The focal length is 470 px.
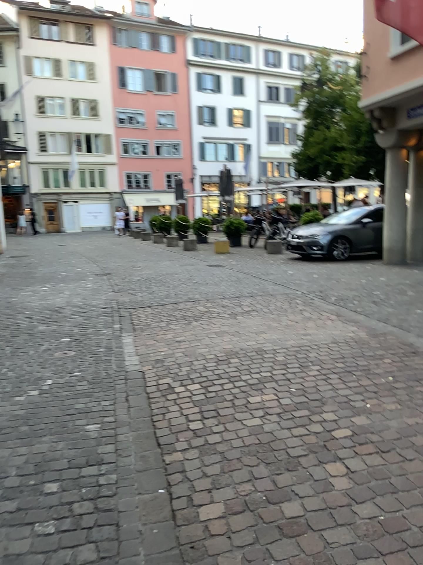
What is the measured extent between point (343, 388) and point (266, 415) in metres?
0.68

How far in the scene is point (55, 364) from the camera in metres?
4.35

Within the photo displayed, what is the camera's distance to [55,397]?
3539mm

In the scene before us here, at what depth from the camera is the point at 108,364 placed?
4328 mm

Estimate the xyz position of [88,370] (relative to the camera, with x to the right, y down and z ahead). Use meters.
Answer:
(-1.09, 0.84, 4.15)

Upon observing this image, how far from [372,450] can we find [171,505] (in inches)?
42.9

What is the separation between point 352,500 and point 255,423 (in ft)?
2.98

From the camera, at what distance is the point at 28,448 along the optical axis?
2.76m

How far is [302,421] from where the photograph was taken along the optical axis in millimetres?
2867

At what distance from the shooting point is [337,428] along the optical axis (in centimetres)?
274

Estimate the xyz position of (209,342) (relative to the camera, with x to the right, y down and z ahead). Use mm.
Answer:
(-13, 673, 4777)

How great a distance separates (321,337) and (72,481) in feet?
9.66

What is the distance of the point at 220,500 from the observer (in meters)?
2.17

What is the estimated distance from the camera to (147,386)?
12.3ft

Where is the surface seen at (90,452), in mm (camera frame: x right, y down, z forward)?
(-695, 1016, 2695)

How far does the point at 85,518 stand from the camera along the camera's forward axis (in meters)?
2.11

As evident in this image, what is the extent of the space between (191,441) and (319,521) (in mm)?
977
